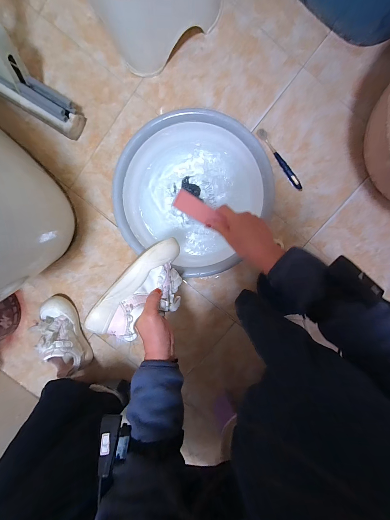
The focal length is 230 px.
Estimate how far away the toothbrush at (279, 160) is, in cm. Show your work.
Edge pixels: (258, 129), (301, 191)
Physical span across the view ≈ 19.1 cm
Apparent span = sqrt((301 - 258)^2 + (191 - 129)^2) = 75 px
Distance from the camera = focal length * physical span / apparent span = 230 * 19.1 / 75 = 58.6 cm
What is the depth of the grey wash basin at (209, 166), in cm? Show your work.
Edge pixels: (193, 109), (193, 277)
Physical span across the view ≈ 40.0 cm
Apparent span = 277 - 109 = 168 px
Distance from the camera = focal length * physical span / apparent span = 230 * 40.0 / 168 = 54.8 cm
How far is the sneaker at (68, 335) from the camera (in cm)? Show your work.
Edge pixels: (47, 299), (75, 373)
Physical span across the view ≈ 21.8 cm
Apparent span = sqrt((75 - 47)^2 + (373 - 299)^2) = 79 px
Distance from the camera = focal length * physical span / apparent span = 230 * 21.8 / 79 = 63.5 cm
